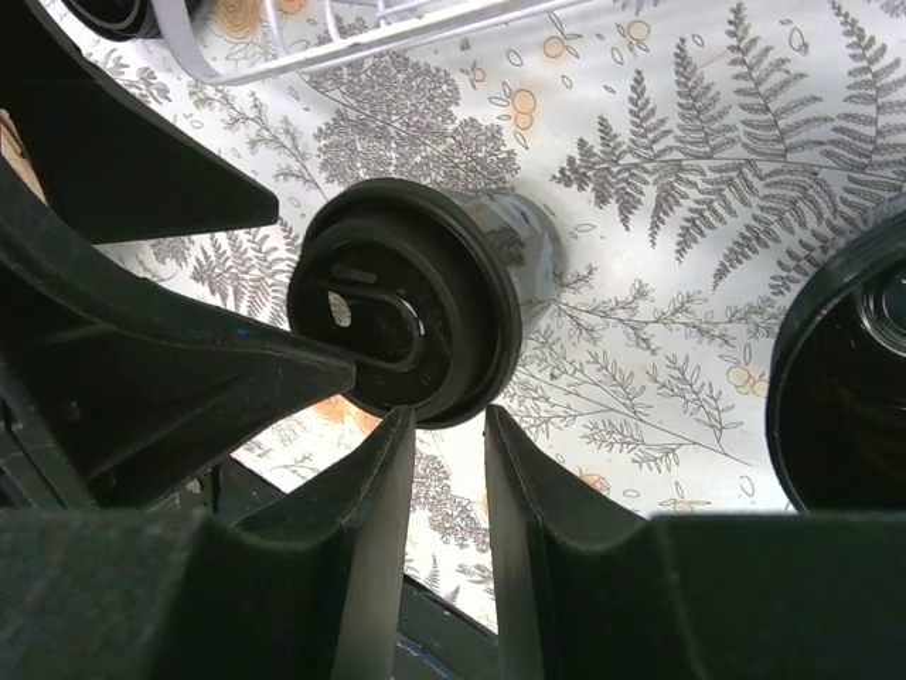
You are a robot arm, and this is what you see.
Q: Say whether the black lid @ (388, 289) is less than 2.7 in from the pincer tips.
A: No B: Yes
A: B
